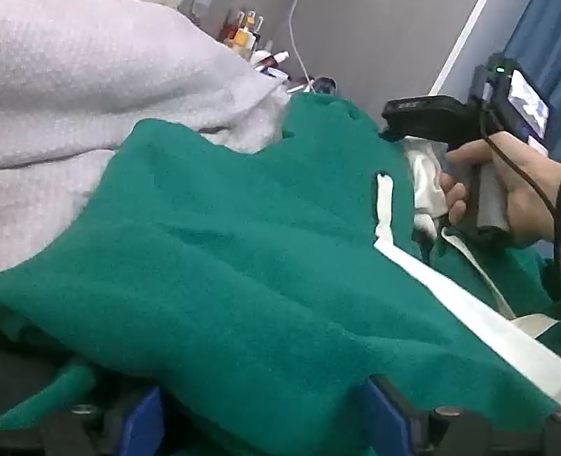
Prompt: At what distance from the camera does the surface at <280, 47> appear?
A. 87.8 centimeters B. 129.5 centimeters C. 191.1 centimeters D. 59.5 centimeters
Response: B.

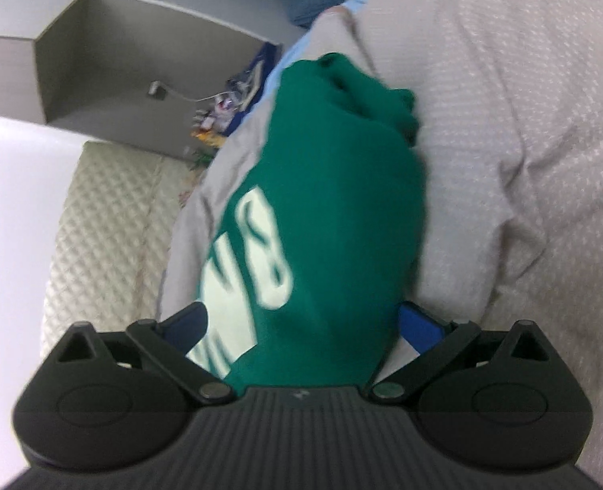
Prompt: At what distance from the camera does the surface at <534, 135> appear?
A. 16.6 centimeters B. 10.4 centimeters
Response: B.

